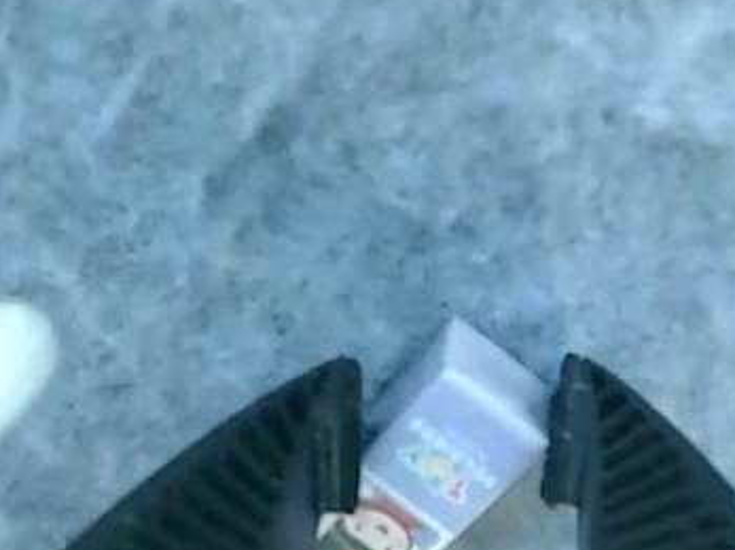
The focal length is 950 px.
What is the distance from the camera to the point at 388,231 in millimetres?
123

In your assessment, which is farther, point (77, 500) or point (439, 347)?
point (77, 500)

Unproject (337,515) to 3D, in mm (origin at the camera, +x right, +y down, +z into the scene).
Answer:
(-3, 28, 115)

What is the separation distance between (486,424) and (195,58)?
2.25 inches

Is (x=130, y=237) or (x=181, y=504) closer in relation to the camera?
(x=181, y=504)

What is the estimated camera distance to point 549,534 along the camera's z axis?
0.442ft

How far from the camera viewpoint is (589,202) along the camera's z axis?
0.117 meters

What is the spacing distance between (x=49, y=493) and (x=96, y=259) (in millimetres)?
39

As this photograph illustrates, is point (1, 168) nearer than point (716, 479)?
No

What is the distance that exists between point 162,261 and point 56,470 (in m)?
0.038

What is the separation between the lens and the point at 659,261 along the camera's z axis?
0.387ft

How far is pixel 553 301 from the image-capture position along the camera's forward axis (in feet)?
0.401

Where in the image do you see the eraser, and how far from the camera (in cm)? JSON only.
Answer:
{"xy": [414, 498], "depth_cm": 11.4}

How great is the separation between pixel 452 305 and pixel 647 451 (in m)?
0.032

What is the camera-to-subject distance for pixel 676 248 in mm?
117

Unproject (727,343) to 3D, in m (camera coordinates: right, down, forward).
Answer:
(0.046, 0.009, 0.120)

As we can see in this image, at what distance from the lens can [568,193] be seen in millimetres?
117

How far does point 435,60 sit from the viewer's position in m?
0.114
